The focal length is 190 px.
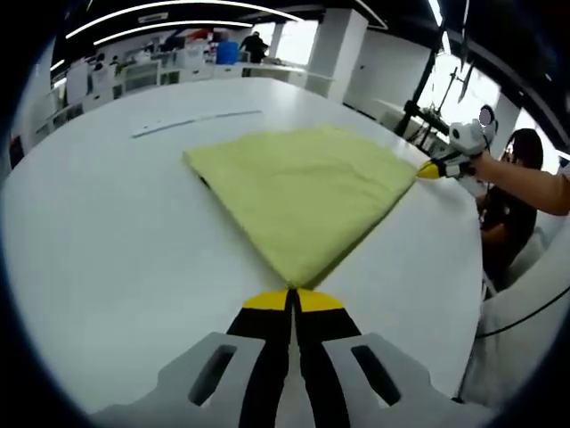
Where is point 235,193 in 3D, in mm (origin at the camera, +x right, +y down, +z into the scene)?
(-57, -17, 185)

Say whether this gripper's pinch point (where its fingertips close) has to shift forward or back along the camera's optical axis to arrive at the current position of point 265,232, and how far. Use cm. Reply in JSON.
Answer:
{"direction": "forward", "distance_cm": 3.2}

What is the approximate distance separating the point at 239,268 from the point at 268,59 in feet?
15.096

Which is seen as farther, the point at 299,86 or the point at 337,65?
the point at 337,65

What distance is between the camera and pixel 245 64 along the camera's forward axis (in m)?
2.035

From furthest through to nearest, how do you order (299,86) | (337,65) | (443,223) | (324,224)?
(337,65) > (299,86) > (443,223) > (324,224)

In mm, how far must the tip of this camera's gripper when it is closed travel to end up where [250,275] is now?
31

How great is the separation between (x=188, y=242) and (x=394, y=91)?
4.833 metres

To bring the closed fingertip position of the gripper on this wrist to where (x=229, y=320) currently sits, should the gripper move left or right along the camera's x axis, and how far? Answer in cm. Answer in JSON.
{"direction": "left", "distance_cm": 4.0}

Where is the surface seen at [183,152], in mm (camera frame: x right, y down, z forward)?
(-157, -82, 230)

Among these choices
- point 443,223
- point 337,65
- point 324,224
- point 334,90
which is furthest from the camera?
point 334,90

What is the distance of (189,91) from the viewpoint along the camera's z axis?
0.512 metres

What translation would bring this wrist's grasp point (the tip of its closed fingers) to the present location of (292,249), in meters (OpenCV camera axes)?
(0.003, -0.020, 0.025)

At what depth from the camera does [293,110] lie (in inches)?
18.28

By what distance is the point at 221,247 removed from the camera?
147 mm

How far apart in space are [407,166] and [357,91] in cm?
478.2

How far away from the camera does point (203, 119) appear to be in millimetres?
329

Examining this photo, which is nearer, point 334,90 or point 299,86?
point 299,86

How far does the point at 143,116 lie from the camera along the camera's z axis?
317 mm

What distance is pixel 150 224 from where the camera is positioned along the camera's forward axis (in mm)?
142

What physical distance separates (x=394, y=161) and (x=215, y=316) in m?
0.401

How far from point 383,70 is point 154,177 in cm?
496.0

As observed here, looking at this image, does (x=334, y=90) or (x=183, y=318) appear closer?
(x=183, y=318)

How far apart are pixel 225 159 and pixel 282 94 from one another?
0.528 m

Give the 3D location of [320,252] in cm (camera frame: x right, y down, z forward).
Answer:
(2.3, 3.5, 15.4)

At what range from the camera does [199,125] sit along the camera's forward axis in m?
0.305

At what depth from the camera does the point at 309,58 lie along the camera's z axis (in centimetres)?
379.0
